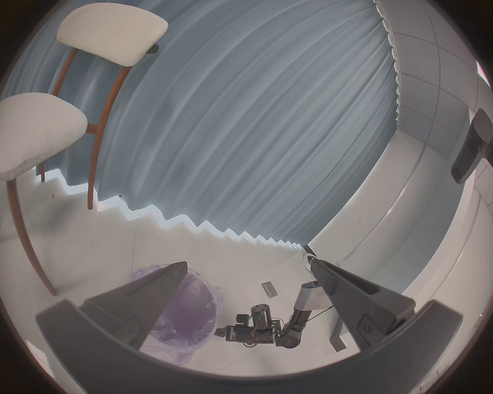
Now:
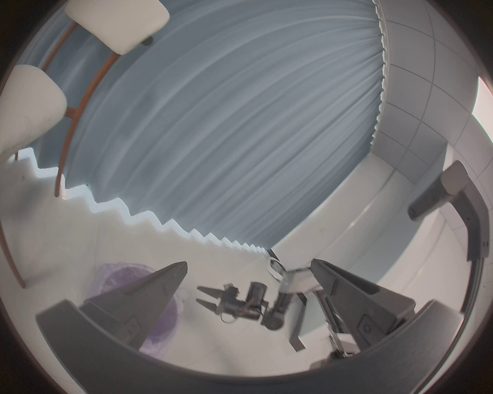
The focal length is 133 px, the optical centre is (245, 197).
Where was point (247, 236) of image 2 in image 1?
[281, 232]
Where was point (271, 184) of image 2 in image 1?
[301, 175]
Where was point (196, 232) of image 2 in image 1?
[230, 232]
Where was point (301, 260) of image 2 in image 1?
[339, 255]
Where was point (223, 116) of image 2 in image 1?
[242, 111]
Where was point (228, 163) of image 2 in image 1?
[255, 158]
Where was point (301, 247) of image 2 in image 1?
[338, 240]
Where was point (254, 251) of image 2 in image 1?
[290, 247]
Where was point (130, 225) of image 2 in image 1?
[165, 229]
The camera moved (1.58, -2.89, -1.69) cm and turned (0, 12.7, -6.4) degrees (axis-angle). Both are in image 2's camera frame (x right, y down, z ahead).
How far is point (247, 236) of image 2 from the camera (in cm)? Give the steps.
Same point in image 1: (281, 232)
Lens distortion: small
Corrected for the turn = (281, 232) rotated by (0, -12.7, 6.4) degrees = (247, 233)
Shift in y = 233 - 236 = -3 px, too small to triangulate
Depth by eye ≈ 148.7 cm
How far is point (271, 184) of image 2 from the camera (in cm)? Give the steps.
Same point in image 1: (301, 175)
Lens distortion: small
Corrected for the turn = (301, 175) rotated by (0, -12.7, 6.4) degrees = (271, 181)
Shift in y = 181 - 184 = -3 px, too small to triangulate
Depth by eye ≈ 110.9 cm
